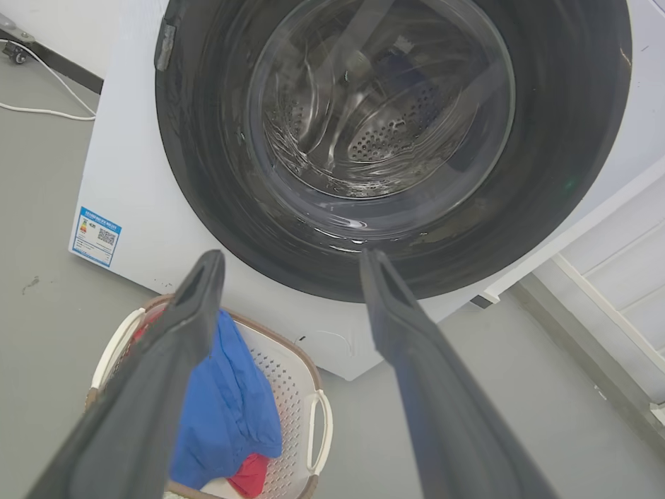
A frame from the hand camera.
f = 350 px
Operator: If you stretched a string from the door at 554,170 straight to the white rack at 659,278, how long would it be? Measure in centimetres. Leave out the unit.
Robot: 163.3
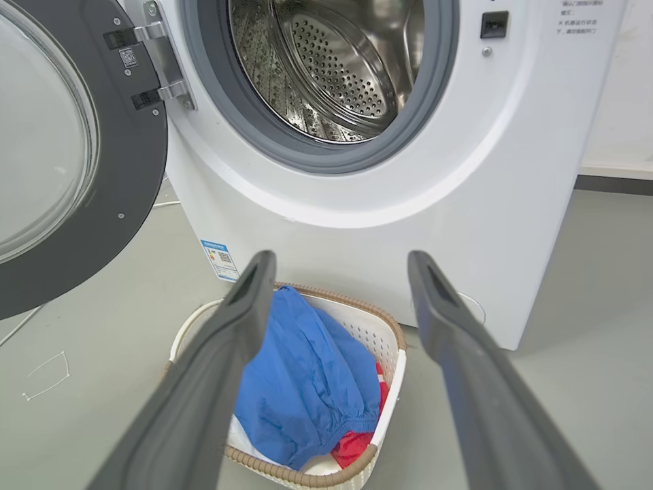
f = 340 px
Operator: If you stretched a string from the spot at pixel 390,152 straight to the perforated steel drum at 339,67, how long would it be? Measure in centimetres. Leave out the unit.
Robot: 43.4
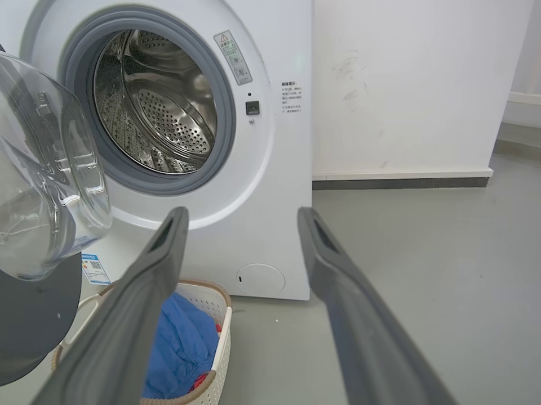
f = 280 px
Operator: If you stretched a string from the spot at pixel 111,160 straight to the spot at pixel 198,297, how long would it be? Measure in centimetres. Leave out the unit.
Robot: 34.9
